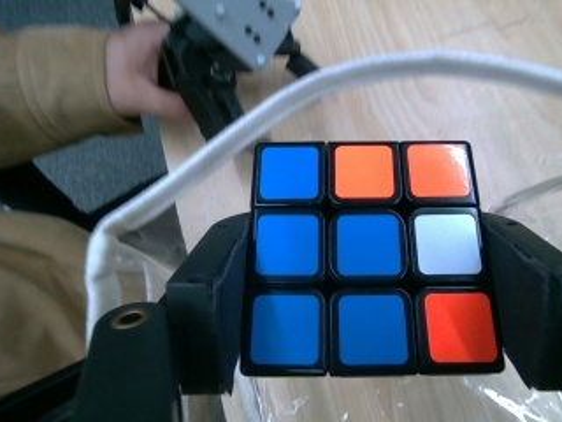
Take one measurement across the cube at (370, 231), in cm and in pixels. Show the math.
True span ~ 5.6 cm
Endpoints: (369, 143), (372, 375)
Span in the image = sqrt((372 - 369)**2 + (375 - 143)**2) = 232 px
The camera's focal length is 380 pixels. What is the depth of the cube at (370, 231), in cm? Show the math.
Distance = focal length * true span / span in the image = 380 * 5.6 / 232 = 9.2 cm
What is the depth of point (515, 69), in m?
0.13
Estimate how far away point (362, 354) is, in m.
0.08
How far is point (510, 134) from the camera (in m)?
0.35
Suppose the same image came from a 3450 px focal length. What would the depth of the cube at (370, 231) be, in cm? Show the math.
Distance = focal length * true span / span in the image = 3450 * 5.6 / 232 = 83.3 cm
